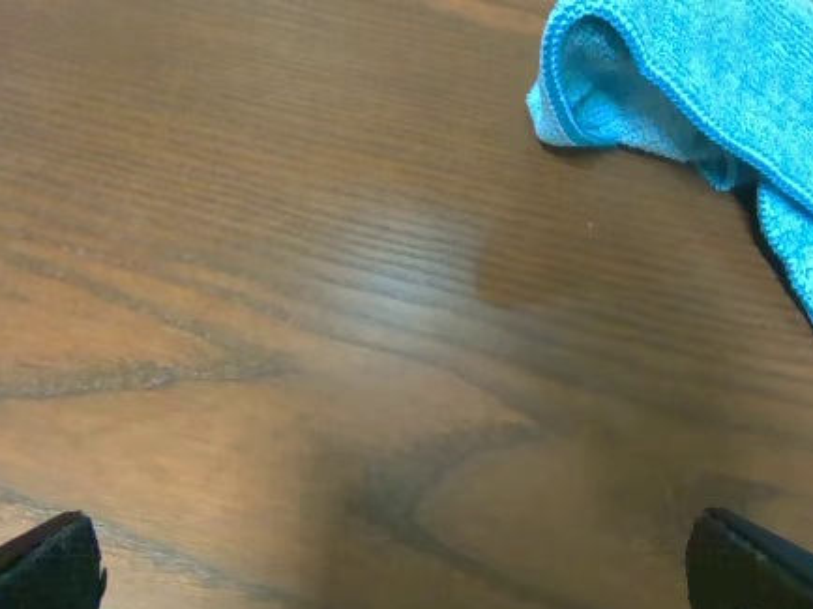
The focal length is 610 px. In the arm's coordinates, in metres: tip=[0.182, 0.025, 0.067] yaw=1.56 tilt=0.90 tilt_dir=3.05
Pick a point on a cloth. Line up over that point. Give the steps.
Cloth: at (750, 87)
Spot straight below the gripper: (354, 594)
Error right in the picture: about 0.121 m
Error up in the picture: about 0.149 m
Picture right, in the arm's axes = (cos(yaw), sin(yaw)) = (cos(1.56), sin(1.56)) = (0.011, 1.000)
Picture up, in the arm's axes = (-sin(yaw), cos(yaw)) = (-1.000, 0.011)
Move = error right * picture right + error up * picture up = 0.121 * (0.011, 1.000) + 0.149 * (-1.000, 0.011) = (-0.148, 0.123) m
Target = tip + move = (0.182, 0.025) + (-0.148, 0.123) = (0.034, 0.148) m
Length of the move = sqrt((-0.148)^2 + 0.123^2) = 0.192 m
Lined up already (within 0.02 m)? 0.192 >= 0.02, so no
